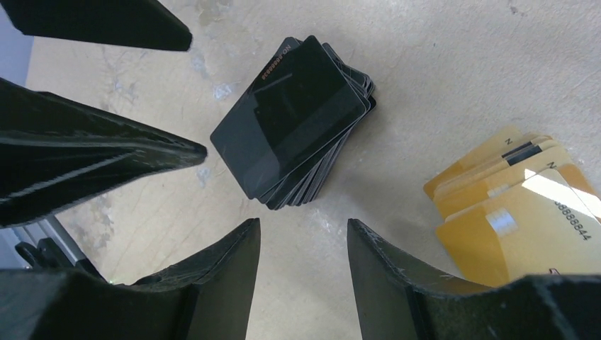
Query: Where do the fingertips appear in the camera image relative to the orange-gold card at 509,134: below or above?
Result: below
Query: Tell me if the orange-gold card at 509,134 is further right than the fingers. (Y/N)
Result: Y
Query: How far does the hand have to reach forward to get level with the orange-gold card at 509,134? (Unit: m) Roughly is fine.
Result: 0.03
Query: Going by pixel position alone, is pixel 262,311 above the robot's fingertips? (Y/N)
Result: N
